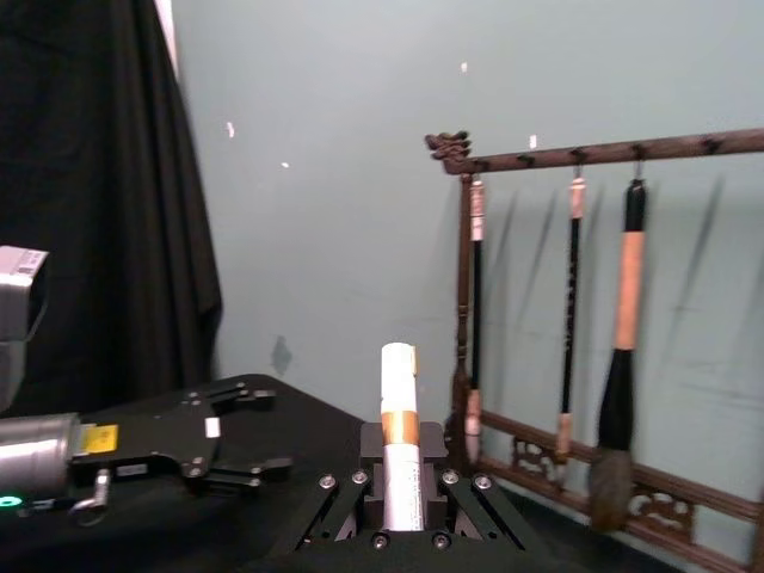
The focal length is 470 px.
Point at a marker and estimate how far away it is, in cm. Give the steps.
Position in the image: (399, 394)
Edges: (384, 437), (419, 436)
Apparent size = sqrt((419 - 384)^2 + (437 - 436)^2) = 35 px
True size: about 1.2 cm
Depth = focal length * true size / apparent size = 470 * 1.2 / 35 = 16.1 cm
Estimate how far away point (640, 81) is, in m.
0.366
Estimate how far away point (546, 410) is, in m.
0.456
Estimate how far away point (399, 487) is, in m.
0.142
